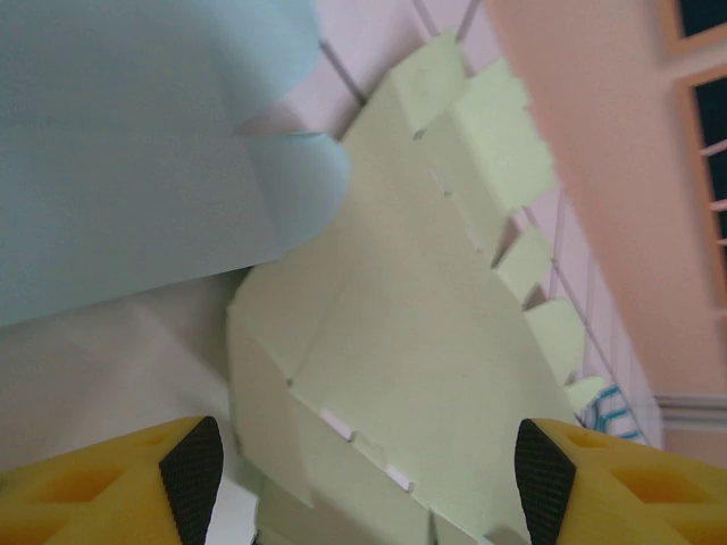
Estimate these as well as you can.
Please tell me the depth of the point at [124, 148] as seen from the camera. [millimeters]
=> 117 millimeters
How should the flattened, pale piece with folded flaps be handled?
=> Grip it gently by an edge so that its flaps and creases don't bend or tear.
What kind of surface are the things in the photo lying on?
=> A light, pinkish-white surface with dark lines
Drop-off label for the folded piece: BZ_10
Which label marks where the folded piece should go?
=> BZ_10
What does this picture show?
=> A gripper with two yellow and black fingers is over a pale, creased cardboard-like piece with flaps, with a bluish, rounded-edged piece beside it on a light surface.
